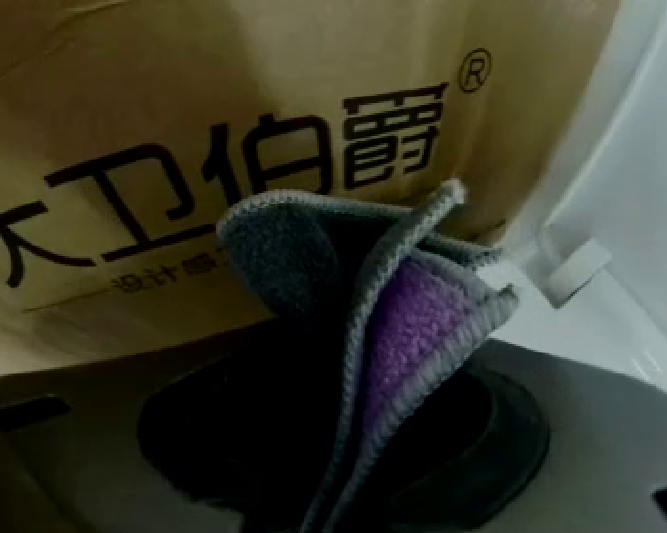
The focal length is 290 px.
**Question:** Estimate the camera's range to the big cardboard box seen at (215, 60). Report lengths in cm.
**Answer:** 10.0 cm

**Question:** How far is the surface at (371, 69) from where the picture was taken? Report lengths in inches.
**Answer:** 5.1 in

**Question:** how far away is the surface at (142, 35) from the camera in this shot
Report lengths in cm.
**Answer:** 8.0 cm

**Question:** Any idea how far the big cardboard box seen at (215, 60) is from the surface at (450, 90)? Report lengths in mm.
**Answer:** 151 mm

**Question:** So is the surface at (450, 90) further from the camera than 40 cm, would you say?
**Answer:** no

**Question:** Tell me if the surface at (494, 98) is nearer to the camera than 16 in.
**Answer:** yes

